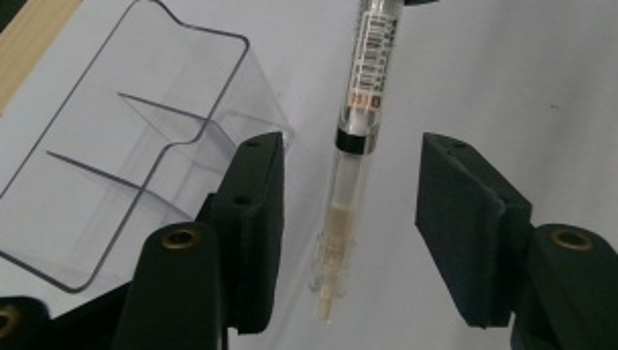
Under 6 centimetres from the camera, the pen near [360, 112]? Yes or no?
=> no
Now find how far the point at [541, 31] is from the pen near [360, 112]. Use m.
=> Roughly 0.218 metres.
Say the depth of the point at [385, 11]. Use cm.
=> About 10.8 centimetres.
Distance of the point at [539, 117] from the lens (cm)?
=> The camera is 24.9 centimetres from the point at [539, 117].
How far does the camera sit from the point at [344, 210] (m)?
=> Approximately 0.120 metres.
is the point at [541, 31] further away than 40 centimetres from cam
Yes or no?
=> no
